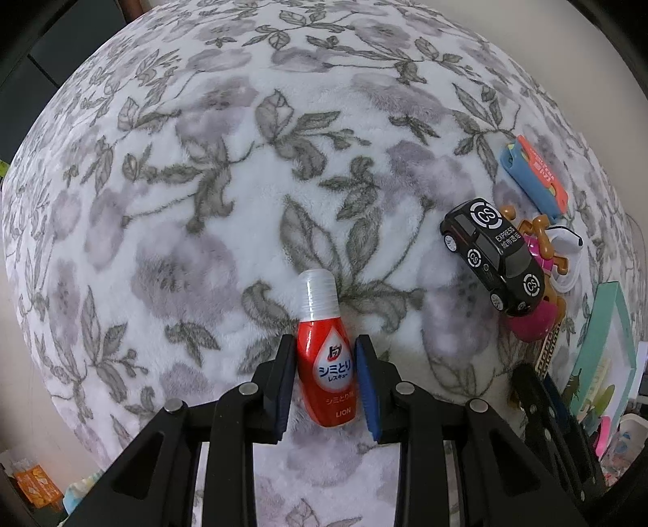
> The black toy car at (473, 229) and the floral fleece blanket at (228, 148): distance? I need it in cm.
14.8
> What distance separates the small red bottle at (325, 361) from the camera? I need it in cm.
10.2
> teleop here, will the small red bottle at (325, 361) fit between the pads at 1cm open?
No.
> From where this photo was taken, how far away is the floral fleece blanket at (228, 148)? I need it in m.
0.132
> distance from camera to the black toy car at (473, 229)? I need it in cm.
10.7
